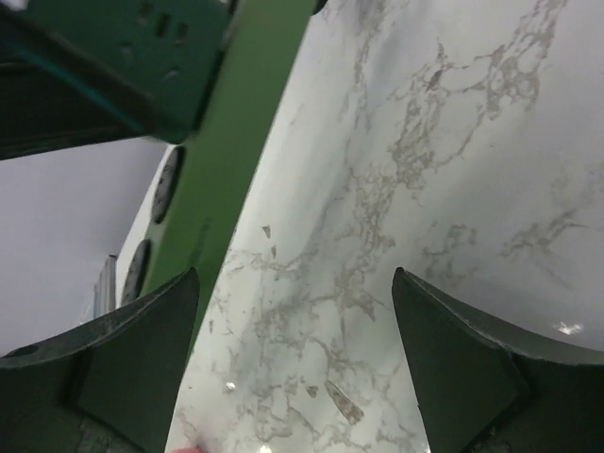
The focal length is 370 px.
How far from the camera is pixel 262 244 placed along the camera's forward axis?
0.257 metres

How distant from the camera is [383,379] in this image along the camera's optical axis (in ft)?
0.501

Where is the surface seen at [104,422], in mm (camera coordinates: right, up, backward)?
(-41, -41, -77)

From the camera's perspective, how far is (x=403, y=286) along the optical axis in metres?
0.133

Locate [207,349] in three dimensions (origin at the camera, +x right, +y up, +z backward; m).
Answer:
(-0.071, -0.093, -0.281)

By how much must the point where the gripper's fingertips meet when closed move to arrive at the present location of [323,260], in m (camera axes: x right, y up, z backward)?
(0.014, 0.002, -0.054)

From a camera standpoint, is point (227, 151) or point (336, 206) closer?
point (227, 151)

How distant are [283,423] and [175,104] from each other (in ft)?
0.537

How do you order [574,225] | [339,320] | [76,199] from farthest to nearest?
1. [76,199]
2. [339,320]
3. [574,225]

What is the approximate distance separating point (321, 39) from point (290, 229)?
0.145 meters

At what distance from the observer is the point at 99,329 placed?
3.44 inches

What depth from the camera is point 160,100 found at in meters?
0.127

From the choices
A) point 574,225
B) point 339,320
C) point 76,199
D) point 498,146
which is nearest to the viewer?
point 574,225

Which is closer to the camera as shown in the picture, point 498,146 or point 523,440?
point 523,440

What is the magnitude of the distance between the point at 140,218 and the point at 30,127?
485 millimetres

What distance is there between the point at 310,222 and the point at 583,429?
173 millimetres

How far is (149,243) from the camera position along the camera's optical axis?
154 mm

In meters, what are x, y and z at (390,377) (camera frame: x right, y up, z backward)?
(0.037, -0.062, -0.150)

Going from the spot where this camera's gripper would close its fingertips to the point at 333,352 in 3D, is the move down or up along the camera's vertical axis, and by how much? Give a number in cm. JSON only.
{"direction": "down", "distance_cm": 4.0}

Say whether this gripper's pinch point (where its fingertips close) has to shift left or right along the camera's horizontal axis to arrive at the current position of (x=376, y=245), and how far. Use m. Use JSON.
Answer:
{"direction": "right", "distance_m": 0.038}

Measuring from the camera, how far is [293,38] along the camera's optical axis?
143 mm

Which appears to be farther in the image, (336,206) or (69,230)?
(69,230)

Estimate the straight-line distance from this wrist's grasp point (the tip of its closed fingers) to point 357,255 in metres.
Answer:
0.046

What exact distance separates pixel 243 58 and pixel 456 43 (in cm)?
10.1

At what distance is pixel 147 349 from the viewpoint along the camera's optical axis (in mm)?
98

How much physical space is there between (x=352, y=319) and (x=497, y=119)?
106 millimetres

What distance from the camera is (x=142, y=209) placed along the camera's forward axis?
57.1 centimetres
